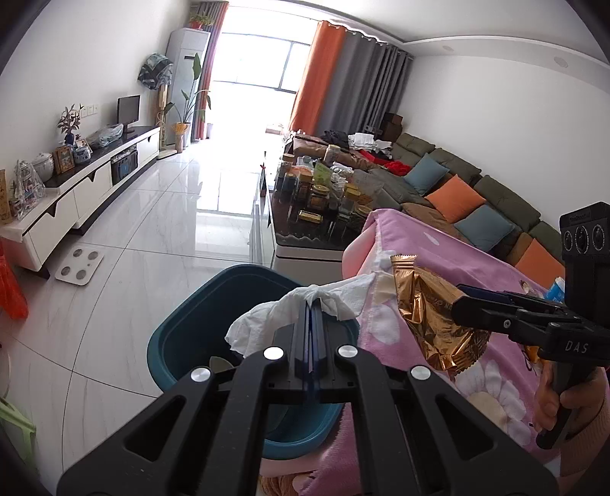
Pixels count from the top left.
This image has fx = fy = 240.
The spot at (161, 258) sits 42.6 in from the camera.
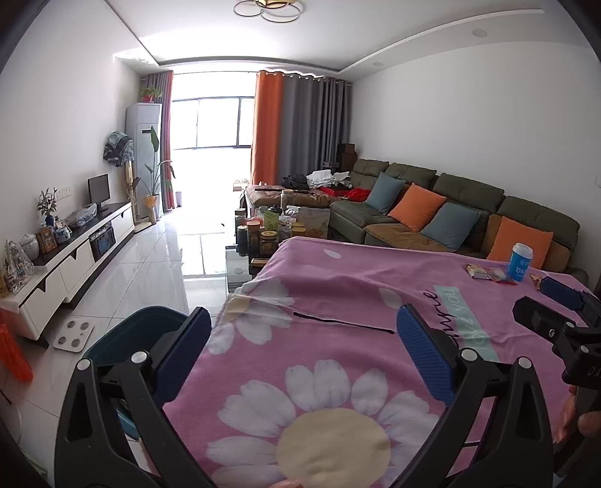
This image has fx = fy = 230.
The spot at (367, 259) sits 16.5 in from the camera.
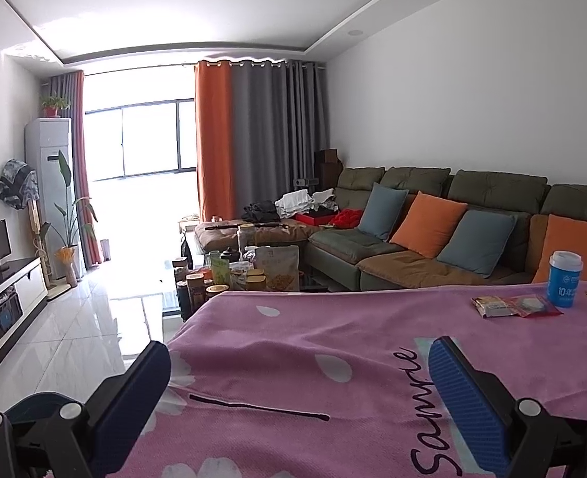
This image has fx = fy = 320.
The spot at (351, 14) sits 92.8 in from the camera.
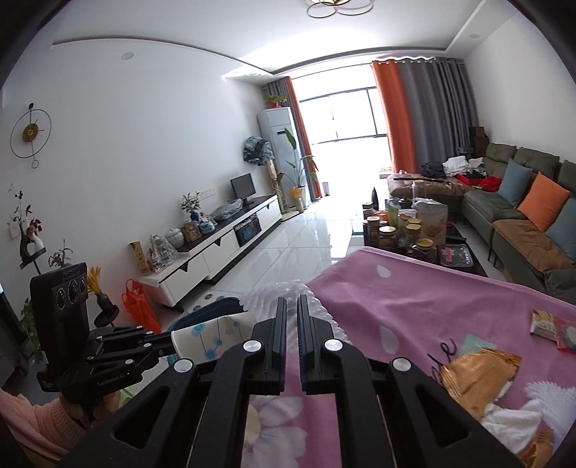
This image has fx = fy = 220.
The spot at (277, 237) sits 101.7 in from the camera.
